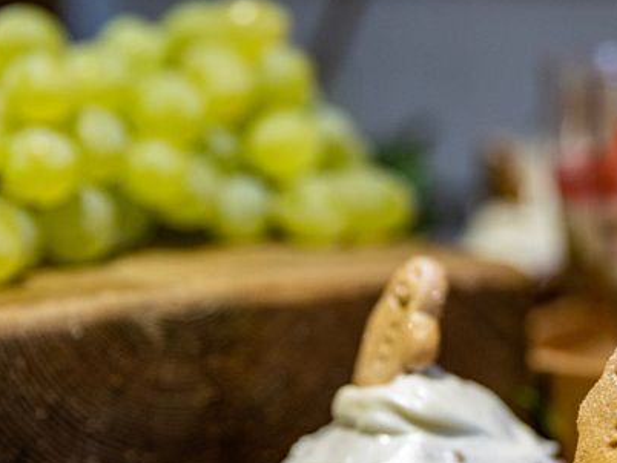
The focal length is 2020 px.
From this vantage point, how far off is the cupcake @ (401, 460)?
That's 487 mm.
Measure the width of the green grape @ (80, 227) from the image.
18 mm or so.
Estimate the real-world distance between the cupcake @ (401, 460) and the green grape @ (80, 227).
I'd say 135 mm.
Say the depth of the whipped cream layer @ (416, 445).
It's about 489 mm away.
